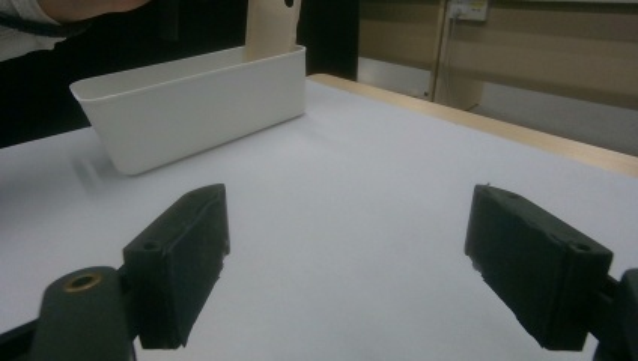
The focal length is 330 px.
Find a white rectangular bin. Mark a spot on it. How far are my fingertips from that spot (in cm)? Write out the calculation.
Where the fingertips would meet: pixel (344, 199), depth ~ 11.2 cm
White rectangular bin: pixel (167, 109), depth ~ 35.8 cm
Ahead = object depth - fingertip depth = 35.8 - 11.2 = 24.6 cm
Right of the fingertips ~ -17.4 cm
Down from the fingertips ~ -8.5 cm
Total distance = sqrt(ahead**2 + right**2 + down**2) = sqrt(24.6**2 + (-17.4)**2 + (-8.5)**2) = 31.3 cm
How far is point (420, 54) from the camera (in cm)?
177.0
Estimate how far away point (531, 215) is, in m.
0.077
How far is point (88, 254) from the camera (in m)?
0.273
